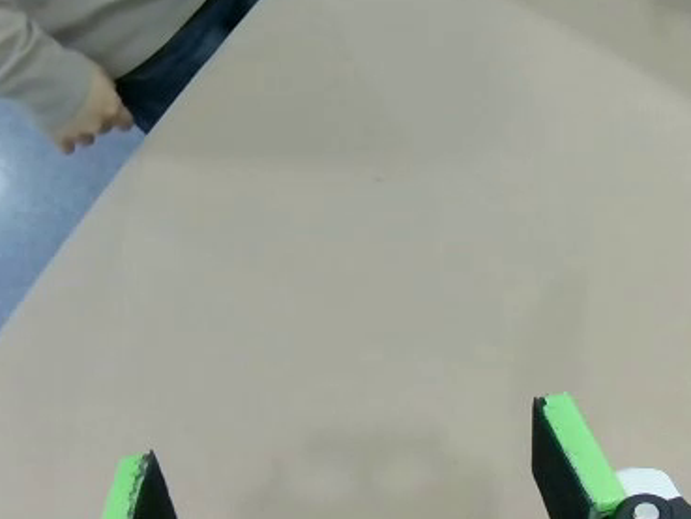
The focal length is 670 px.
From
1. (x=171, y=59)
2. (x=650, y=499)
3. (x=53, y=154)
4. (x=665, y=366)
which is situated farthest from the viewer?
(x=53, y=154)

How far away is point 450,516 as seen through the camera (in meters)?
0.420

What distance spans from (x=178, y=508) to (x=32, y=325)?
0.181 meters

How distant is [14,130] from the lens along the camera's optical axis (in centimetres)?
155.6

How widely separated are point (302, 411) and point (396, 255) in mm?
127

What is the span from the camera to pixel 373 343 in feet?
1.510

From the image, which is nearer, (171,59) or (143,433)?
(143,433)

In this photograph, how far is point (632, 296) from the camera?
45.8 cm

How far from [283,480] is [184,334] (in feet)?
0.410

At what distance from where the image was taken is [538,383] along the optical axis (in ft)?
1.457

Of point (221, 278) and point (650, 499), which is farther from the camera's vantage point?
point (221, 278)

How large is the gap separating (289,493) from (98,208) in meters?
0.262

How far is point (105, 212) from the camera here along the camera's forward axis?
505 mm

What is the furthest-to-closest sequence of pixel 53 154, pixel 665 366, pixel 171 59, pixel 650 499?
pixel 53 154
pixel 171 59
pixel 665 366
pixel 650 499

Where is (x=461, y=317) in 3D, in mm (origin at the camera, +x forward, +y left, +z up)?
(462, -81, -40)

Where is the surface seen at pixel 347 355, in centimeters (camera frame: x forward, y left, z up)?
(45.9, -0.2, -6.5)

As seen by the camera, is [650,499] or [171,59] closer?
[650,499]

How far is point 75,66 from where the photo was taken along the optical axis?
1.768ft

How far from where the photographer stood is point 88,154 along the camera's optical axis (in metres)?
1.524

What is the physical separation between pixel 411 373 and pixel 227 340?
0.130 meters

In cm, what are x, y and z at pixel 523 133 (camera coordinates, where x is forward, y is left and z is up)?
(50.4, -13.8, 9.6)

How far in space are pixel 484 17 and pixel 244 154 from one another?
0.233m

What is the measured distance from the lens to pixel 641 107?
506mm
